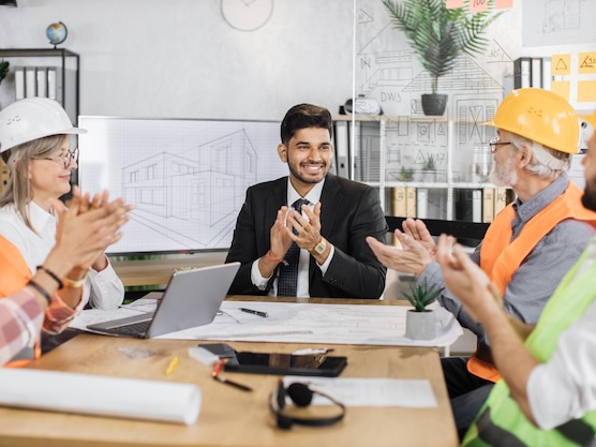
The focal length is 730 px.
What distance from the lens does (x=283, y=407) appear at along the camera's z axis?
131cm

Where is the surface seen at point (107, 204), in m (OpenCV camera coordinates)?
(-0.42, -0.04, 1.61)

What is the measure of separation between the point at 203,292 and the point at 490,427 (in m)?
0.86

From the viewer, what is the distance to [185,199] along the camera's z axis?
438 centimetres

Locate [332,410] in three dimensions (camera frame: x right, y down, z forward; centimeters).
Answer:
(6, 34, 133)

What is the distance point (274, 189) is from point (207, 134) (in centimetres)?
144

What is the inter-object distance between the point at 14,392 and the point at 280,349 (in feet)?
2.27

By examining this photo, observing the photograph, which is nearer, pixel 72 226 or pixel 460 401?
pixel 72 226

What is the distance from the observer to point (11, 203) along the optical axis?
2.48 meters

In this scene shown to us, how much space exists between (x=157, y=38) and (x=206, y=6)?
40cm

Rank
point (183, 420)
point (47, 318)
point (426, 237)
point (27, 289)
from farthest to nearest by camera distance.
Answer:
point (426, 237) → point (47, 318) → point (27, 289) → point (183, 420)

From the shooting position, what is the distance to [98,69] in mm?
4971

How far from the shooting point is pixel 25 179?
2.49 meters

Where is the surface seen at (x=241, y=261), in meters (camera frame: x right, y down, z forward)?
(-0.23, 0.15, 2.98)

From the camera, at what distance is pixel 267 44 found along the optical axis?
16.2 feet

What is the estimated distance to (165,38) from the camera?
4.97 metres

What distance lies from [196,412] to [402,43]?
295 centimetres

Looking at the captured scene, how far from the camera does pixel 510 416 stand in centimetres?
139

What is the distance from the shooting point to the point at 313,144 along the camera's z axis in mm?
2978

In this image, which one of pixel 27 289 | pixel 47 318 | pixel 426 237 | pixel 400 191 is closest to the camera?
pixel 27 289

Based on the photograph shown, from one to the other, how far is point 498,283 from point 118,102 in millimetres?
3502

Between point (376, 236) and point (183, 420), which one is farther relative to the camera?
point (376, 236)

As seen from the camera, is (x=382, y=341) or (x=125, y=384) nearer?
(x=125, y=384)
